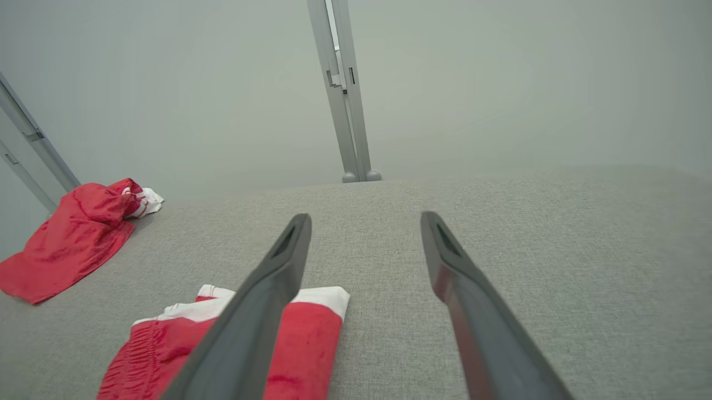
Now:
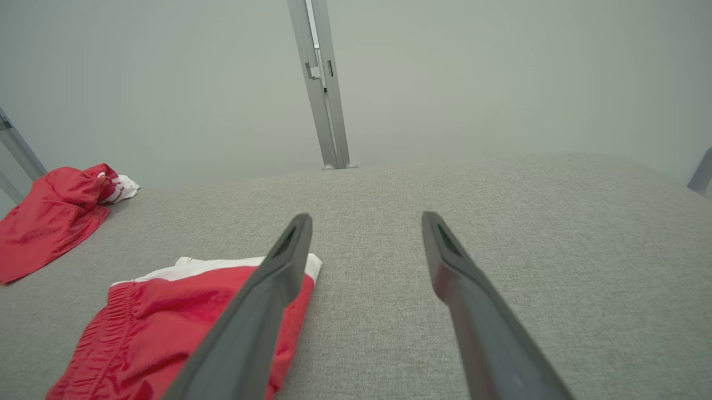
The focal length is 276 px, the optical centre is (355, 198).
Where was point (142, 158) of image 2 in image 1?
[166, 166]
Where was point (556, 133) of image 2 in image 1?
[593, 138]
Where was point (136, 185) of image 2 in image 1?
[160, 199]
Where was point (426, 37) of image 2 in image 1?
[452, 40]
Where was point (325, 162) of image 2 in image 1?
[345, 169]
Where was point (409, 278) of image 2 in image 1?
[446, 317]
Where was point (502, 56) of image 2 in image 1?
[534, 58]
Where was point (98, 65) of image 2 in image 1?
[123, 77]
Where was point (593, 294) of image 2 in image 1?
[655, 342]
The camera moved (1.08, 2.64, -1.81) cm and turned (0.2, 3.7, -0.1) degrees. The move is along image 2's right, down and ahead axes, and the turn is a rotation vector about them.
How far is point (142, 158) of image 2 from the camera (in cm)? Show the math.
Same point in image 1: (166, 166)
Lens distortion: small
With the camera's turn undone = (166, 166) rotated by (-0.2, -3.7, 0.1) degrees = (139, 165)
Shift in y = 165 - 158 = 7 px, too small to triangulate
Depth by eye ~ 82.3 cm
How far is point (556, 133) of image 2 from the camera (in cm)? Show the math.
Same point in image 1: (593, 138)
Lens distortion: small
With the camera's turn undone = (593, 138) rotated by (-0.2, -3.7, 0.1) degrees = (563, 142)
Shift in y = 142 - 133 = 9 px, too small to triangulate
Depth by eye ~ 67.1 cm
